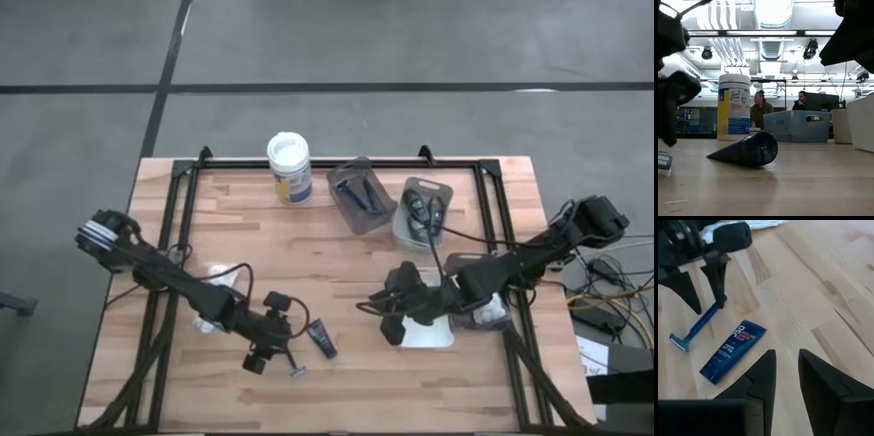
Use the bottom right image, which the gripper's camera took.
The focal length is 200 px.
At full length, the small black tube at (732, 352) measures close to 100mm.
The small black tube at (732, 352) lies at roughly 260mm from the camera.
